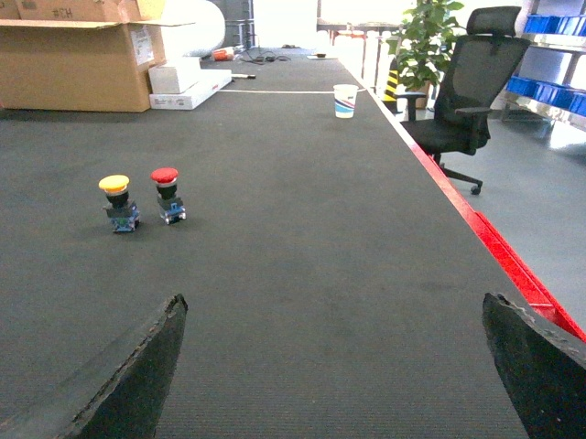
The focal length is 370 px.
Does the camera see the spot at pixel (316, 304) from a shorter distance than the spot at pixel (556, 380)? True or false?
False.
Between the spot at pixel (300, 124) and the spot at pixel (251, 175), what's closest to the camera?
The spot at pixel (251, 175).
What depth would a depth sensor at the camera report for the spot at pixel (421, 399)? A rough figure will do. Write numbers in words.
Thirty-two centimetres.
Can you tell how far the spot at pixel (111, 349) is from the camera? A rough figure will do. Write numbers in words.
Eight centimetres.
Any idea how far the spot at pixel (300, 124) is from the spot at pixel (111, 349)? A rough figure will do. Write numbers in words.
One hundred three centimetres.
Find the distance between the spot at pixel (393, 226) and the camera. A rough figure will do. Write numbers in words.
Fifty-eight centimetres.
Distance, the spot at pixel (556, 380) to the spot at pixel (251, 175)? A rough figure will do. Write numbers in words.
Seventy centimetres.
